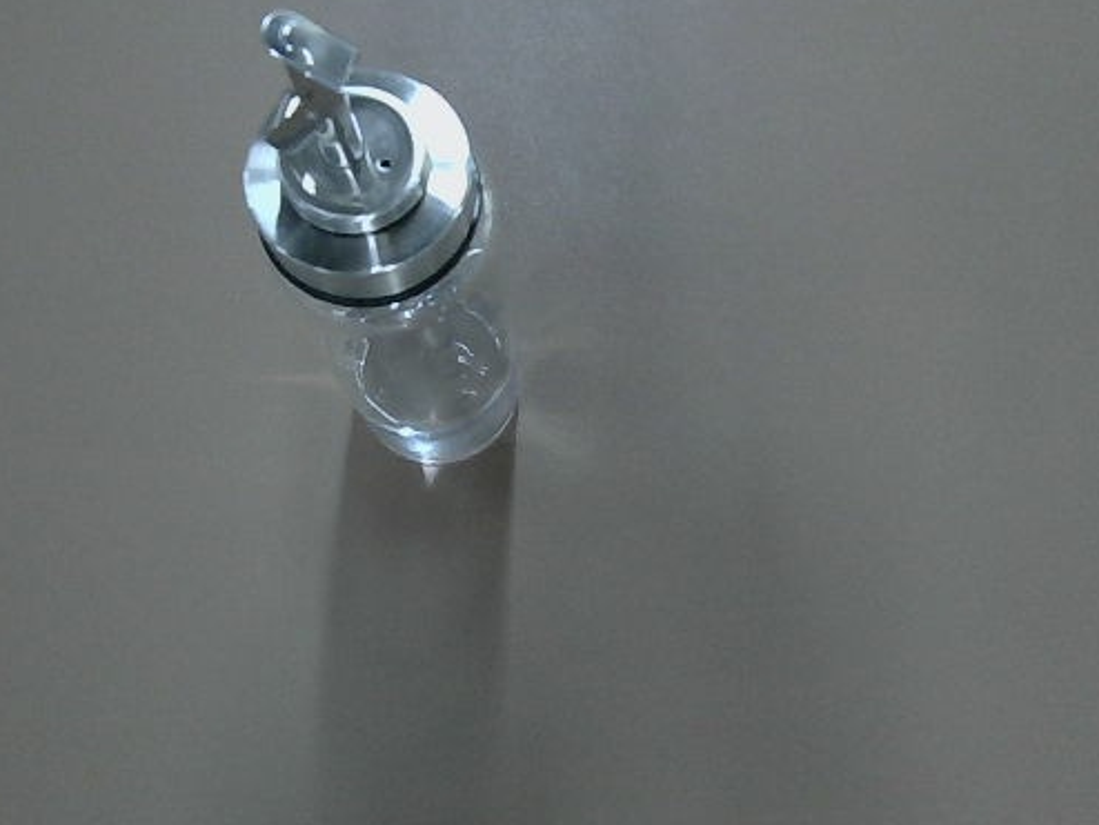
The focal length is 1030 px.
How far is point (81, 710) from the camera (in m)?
0.36
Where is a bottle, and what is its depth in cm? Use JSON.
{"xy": [368, 196], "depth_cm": 21.9}
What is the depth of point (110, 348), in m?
0.40
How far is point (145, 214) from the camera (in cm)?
41.0
